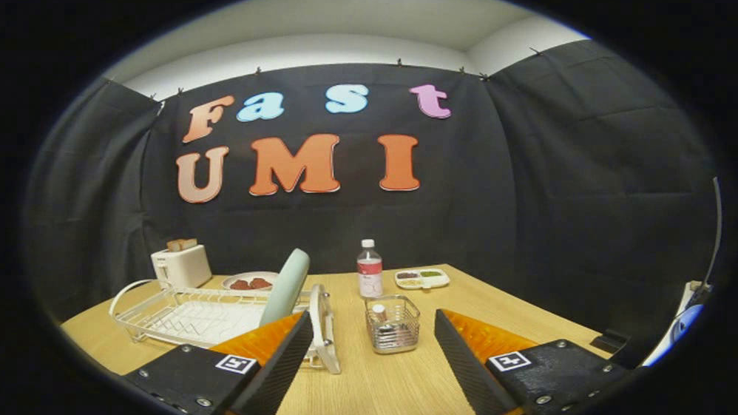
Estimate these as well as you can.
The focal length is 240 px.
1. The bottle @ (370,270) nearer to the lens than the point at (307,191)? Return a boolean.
true
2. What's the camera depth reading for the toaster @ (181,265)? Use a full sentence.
The distance between the lens and the toaster @ (181,265) is 20.4 inches.
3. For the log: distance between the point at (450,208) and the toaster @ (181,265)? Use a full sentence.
Taking depth into account, the point at (450,208) and the toaster @ (181,265) are 37.0 inches apart.
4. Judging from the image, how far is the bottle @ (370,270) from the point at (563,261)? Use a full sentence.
A string stretched from the bottle @ (370,270) to the point at (563,261) would measure 28.9 inches.
